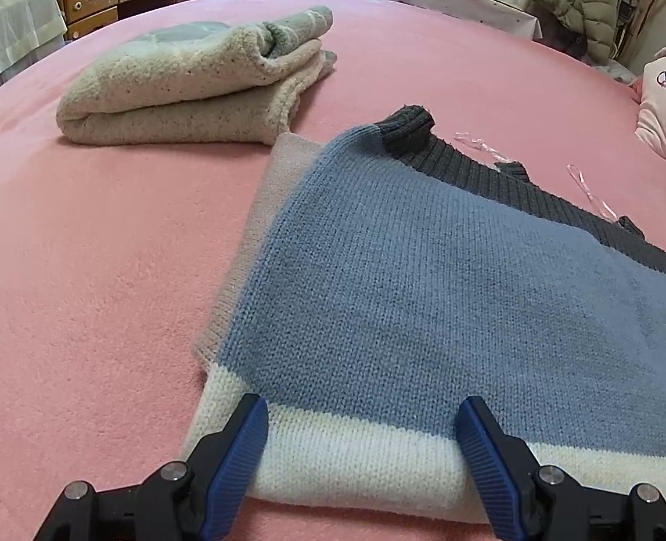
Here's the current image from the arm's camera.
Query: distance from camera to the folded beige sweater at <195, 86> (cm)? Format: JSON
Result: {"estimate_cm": 21.7}
